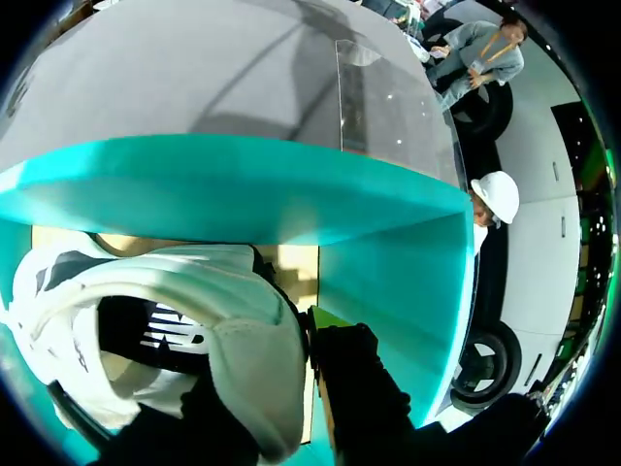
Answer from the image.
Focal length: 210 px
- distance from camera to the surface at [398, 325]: 8.5 cm
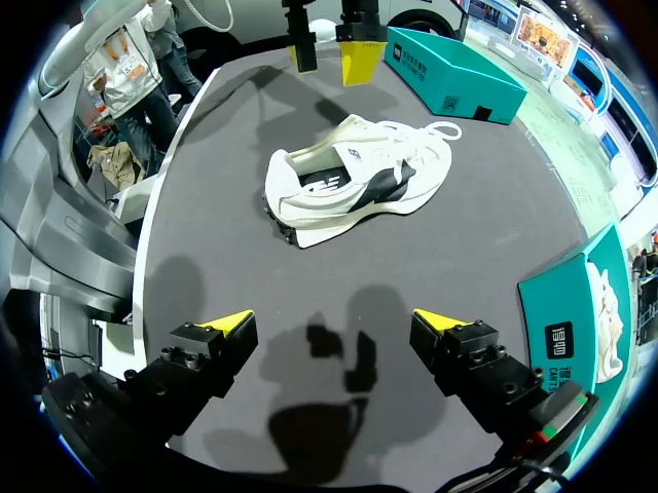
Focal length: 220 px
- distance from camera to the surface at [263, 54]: 63.6 cm
